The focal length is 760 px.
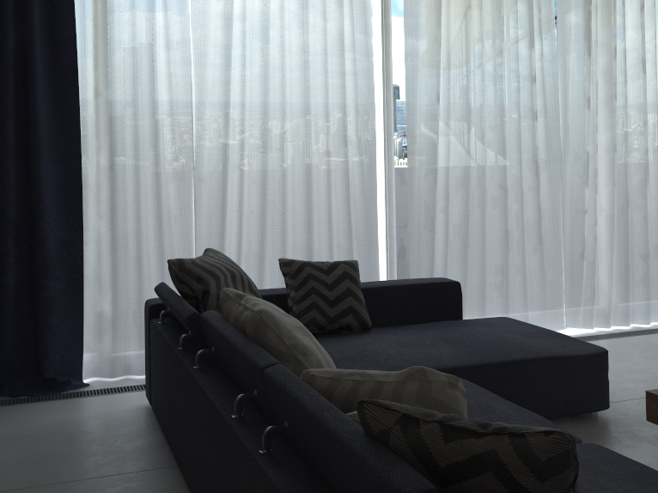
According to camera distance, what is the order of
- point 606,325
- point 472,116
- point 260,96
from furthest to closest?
point 606,325
point 472,116
point 260,96

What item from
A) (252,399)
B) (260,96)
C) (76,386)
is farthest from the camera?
(260,96)

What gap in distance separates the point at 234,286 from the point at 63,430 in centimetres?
95

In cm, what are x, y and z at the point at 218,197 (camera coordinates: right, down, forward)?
(-62, -27, 421)

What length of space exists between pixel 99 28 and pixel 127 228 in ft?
3.57

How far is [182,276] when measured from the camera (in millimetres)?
3109

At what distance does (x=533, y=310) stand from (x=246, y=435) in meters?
3.41

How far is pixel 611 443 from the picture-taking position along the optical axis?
3128mm

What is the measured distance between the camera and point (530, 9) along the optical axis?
15.6ft

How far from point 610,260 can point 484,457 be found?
4.19 metres

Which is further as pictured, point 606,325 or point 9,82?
point 606,325

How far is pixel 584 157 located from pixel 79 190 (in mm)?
3169

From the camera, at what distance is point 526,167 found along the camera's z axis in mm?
4899

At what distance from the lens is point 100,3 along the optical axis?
391cm

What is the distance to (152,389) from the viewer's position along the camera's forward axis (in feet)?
11.4

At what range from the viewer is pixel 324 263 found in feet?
12.4

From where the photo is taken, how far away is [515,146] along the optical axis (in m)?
4.84

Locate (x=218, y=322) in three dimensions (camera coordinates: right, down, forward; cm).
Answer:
(-36, 25, 252)

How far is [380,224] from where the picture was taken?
472cm

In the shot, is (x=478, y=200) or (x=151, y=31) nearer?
(x=151, y=31)

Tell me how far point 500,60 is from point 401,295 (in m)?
1.74

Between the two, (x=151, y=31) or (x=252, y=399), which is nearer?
(x=252, y=399)

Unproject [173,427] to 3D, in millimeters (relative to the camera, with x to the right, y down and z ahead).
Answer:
(-579, 668, 2910)
